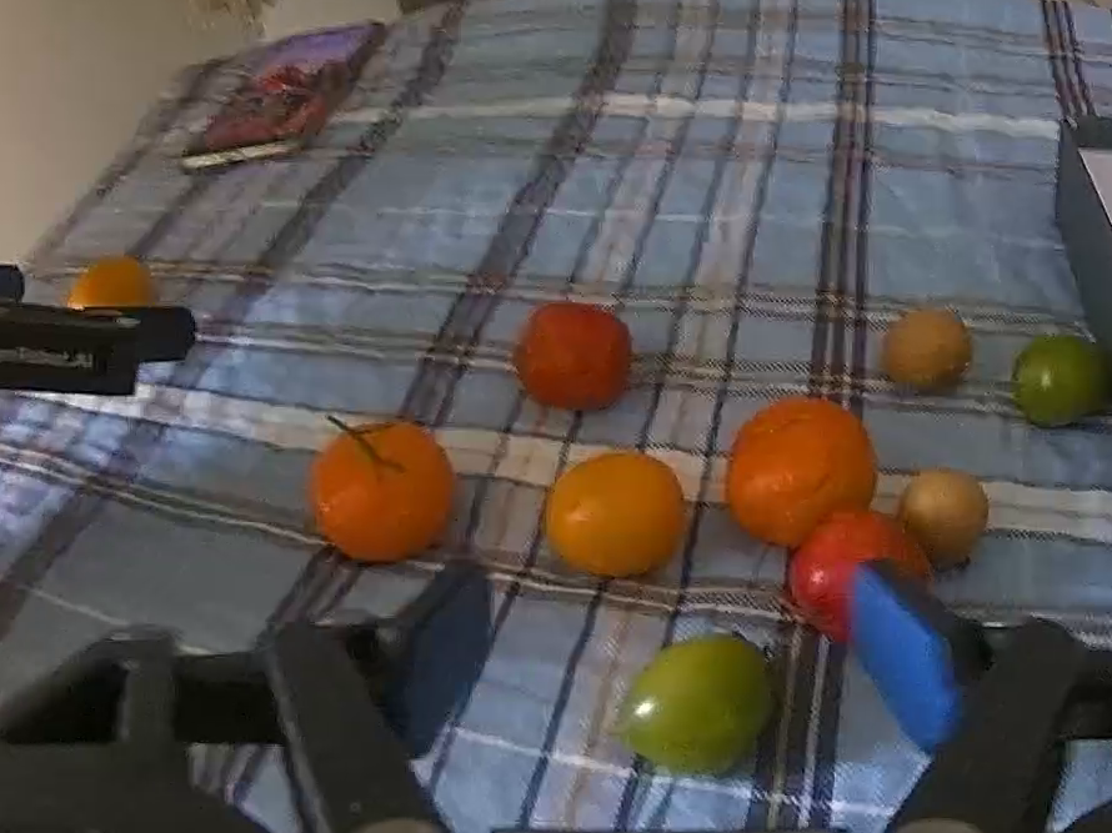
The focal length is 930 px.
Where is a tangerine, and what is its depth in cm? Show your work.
Pixel: (804, 458)
Opposite edges: (729, 506), (864, 429)
Apparent size = sqrt((864 - 729)**2 + (506 - 429)**2) = 155 px
Physical size ~ 3.8 cm
Distance from the camera = focal length * physical size / apparent size = 930 * 3.8 / 155 = 22.8 cm
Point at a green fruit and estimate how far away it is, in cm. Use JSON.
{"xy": [700, 702], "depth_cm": 17.0}
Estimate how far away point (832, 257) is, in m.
0.32
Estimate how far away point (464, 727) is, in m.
0.19
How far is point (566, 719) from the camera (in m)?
0.19
